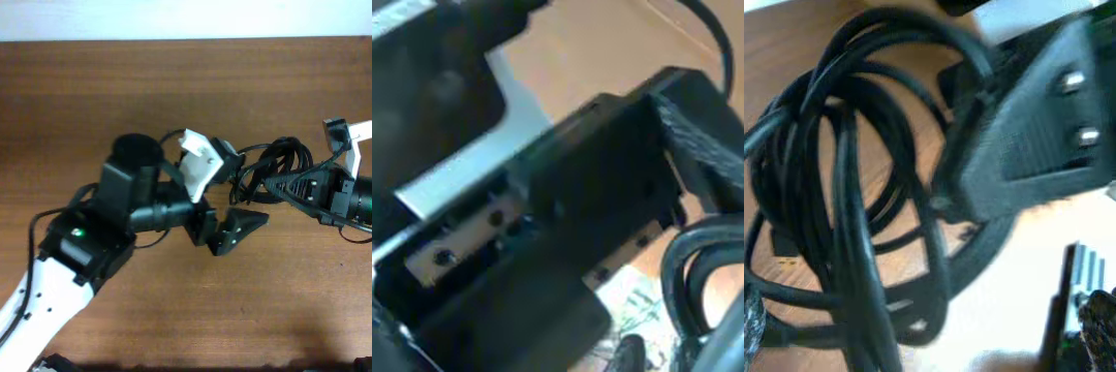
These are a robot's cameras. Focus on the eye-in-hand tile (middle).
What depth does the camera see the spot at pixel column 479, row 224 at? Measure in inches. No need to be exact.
7
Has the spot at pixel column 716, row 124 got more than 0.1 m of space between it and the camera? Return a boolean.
True
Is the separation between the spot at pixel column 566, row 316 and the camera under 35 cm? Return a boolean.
True
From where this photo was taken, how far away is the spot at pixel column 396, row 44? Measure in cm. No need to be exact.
14
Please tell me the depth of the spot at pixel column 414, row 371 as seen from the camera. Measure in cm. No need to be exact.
14
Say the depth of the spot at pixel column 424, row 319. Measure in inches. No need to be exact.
7
